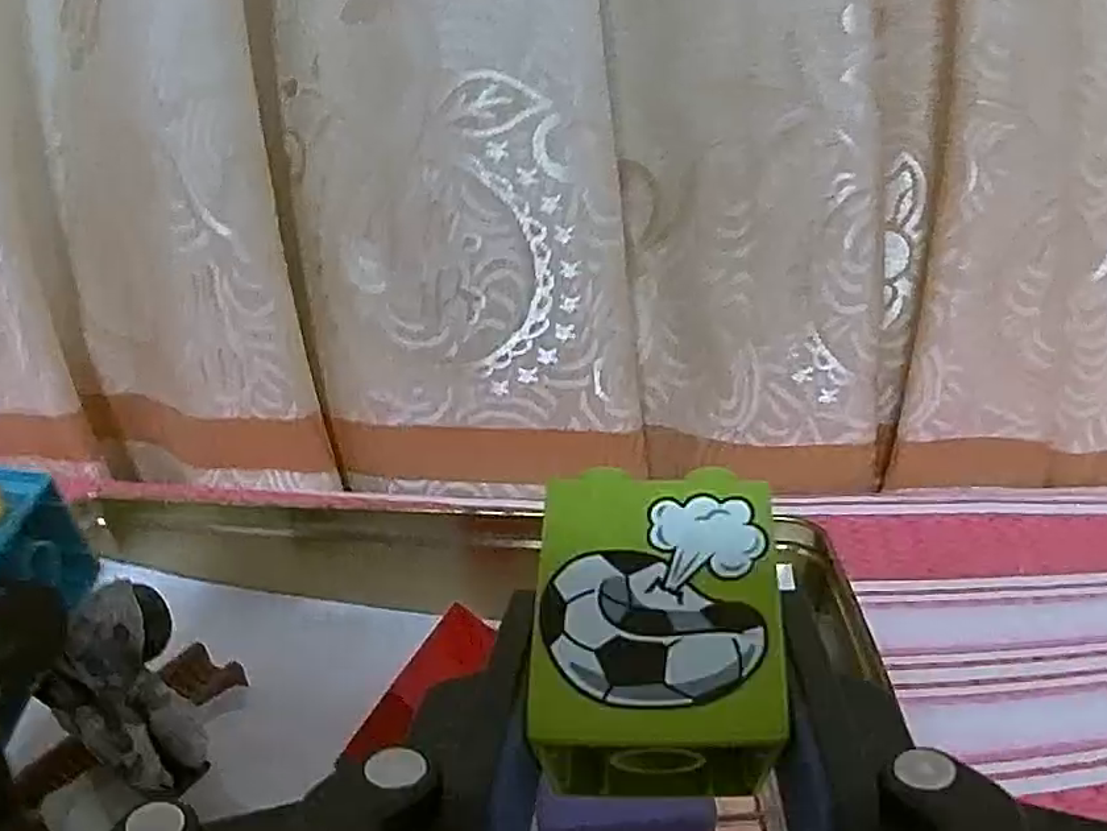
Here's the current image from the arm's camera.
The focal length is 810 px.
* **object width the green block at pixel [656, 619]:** 0.031 m
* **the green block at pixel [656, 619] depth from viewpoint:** 0.099 m
